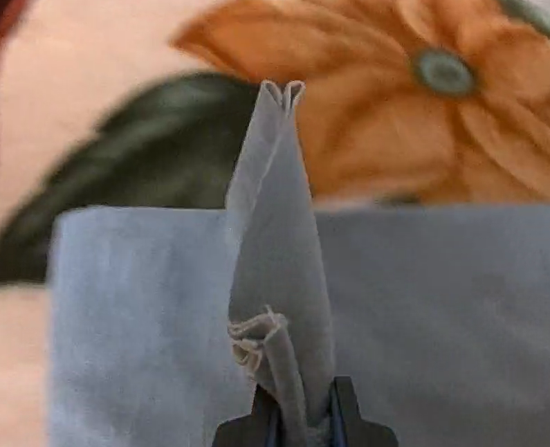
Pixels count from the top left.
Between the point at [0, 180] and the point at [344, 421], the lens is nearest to the point at [344, 421].
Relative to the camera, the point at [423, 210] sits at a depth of 252 mm.
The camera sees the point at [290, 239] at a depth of 134 mm.
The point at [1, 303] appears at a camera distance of 202 mm.
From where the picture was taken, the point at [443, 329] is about 210 mm away.
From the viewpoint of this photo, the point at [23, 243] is 229 mm away.
